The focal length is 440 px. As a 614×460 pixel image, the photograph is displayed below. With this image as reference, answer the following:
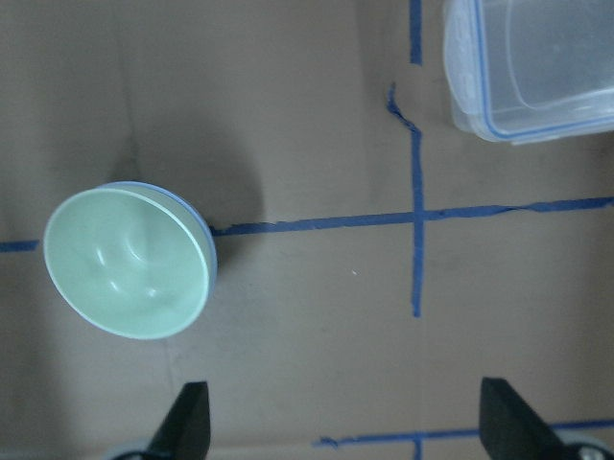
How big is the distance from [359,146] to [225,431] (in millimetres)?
321

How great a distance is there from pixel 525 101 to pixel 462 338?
22.7cm

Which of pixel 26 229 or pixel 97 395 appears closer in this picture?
pixel 26 229

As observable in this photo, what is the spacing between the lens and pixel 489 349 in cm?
43.6

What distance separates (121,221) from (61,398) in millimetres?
210

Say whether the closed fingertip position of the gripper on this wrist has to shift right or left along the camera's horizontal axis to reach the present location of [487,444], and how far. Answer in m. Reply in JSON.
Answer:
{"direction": "right", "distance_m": 0.044}

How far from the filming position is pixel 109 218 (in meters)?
0.384

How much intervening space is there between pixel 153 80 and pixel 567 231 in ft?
1.296

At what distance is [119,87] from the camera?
0.382 m

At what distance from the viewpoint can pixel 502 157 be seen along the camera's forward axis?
1.291ft

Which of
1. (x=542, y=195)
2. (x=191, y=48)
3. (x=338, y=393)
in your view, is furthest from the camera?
(x=338, y=393)

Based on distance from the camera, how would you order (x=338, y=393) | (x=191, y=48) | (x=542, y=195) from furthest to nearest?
(x=338, y=393) → (x=542, y=195) → (x=191, y=48)

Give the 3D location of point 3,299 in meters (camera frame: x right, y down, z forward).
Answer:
(-0.302, 0.071, 0.430)

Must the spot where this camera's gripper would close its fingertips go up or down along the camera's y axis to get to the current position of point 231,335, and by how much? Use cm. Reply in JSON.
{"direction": "down", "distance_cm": 4.7}

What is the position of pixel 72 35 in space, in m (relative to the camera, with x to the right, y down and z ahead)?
(-0.203, -0.162, 0.373)

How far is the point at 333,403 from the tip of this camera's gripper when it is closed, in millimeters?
317

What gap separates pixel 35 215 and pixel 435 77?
38.1cm

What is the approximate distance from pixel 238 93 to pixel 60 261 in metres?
0.203

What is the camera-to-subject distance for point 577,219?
0.405m

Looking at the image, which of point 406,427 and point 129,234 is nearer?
point 129,234

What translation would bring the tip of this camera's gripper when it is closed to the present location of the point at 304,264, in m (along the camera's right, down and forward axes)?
(-0.019, -0.025, 0.258)

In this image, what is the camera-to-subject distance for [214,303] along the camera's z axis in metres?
0.428

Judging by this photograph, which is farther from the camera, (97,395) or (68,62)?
(97,395)

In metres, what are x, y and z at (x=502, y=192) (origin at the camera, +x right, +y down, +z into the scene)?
(0.171, -0.032, 0.400)

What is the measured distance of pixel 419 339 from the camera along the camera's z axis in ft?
1.426

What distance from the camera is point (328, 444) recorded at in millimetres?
464

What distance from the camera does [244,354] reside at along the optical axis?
0.440 meters
